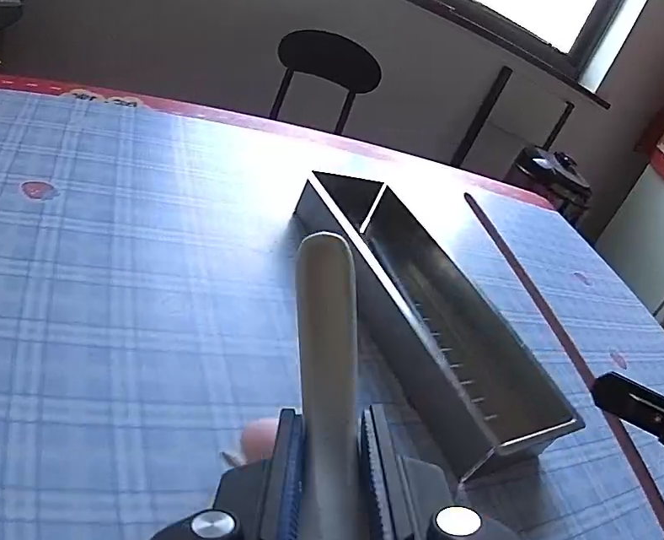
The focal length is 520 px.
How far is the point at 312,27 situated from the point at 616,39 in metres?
1.165

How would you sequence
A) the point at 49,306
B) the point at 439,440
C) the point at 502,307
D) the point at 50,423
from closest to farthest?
the point at 50,423, the point at 49,306, the point at 439,440, the point at 502,307

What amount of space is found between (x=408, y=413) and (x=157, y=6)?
1.137m

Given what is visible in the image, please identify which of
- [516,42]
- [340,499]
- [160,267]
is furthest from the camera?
[516,42]

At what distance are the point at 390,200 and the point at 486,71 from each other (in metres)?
1.233

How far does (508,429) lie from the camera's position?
1.074ft

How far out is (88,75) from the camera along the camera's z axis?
43.51 inches

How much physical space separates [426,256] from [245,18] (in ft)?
3.263

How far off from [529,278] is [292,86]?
936mm

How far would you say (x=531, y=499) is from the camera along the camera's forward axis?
0.940 ft

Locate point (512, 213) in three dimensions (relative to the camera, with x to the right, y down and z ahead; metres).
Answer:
(0.253, -0.080, 0.696)

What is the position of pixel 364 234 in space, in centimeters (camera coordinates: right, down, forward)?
(2.9, -3.3, 47.0)

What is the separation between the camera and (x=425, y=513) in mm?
85

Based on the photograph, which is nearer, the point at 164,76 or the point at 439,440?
the point at 439,440

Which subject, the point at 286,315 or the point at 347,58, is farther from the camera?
the point at 347,58

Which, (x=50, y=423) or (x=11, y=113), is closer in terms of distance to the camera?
(x=50, y=423)

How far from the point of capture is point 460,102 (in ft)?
5.021

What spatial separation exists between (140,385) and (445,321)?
0.245m

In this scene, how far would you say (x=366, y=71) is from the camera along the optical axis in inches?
45.21

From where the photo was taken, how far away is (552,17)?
157.9 centimetres

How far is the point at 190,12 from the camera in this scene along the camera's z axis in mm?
1103

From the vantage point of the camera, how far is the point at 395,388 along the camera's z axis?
1.057ft

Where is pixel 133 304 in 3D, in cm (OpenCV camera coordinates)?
(-11.7, 1.9, 29.0)
